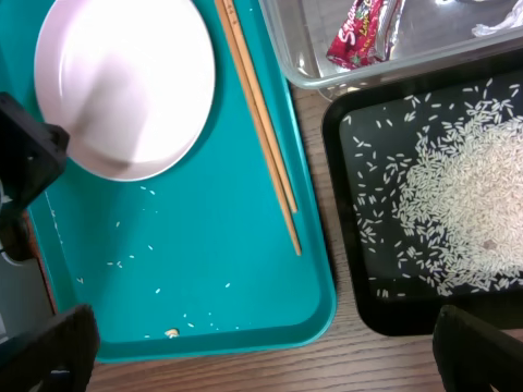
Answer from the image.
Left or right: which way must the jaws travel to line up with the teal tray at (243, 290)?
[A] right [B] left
[B]
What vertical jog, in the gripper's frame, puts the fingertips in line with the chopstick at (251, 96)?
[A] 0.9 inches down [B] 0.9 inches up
[B]
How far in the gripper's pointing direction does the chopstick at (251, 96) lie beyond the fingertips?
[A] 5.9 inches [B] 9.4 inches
[B]
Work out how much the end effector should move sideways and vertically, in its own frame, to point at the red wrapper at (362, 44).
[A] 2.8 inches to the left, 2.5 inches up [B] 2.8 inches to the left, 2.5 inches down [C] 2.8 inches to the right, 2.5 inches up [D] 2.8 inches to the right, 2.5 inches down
[C]
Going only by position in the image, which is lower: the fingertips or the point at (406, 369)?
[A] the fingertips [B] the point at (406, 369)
[B]
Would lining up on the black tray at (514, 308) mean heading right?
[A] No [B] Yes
[B]
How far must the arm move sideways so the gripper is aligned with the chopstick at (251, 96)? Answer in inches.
0.5 inches to the left
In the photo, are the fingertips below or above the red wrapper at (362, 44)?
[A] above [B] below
[B]
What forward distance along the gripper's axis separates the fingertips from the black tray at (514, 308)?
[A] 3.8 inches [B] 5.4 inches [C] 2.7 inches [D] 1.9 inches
[B]
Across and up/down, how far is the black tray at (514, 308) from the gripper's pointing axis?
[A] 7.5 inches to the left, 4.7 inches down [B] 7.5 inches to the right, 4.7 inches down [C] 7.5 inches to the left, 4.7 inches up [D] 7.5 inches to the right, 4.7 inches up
[B]
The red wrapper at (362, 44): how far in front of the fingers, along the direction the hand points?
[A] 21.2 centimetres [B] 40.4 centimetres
[A]
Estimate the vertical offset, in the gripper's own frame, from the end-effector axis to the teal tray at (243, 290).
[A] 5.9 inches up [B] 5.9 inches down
[B]
